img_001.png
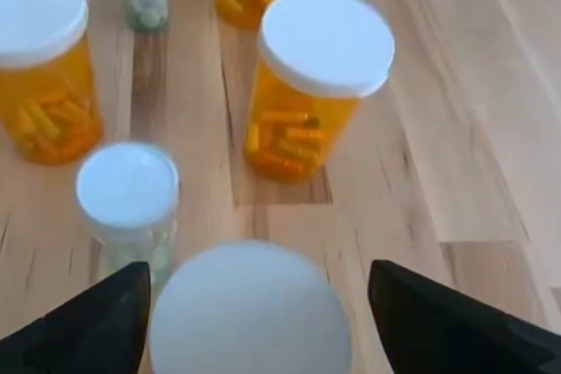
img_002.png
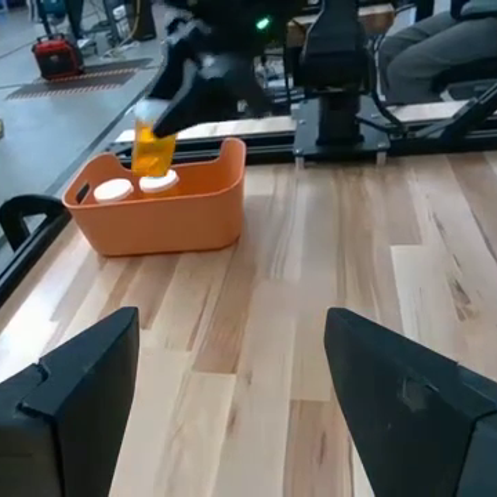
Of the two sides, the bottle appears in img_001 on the left.
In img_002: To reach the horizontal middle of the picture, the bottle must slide right.
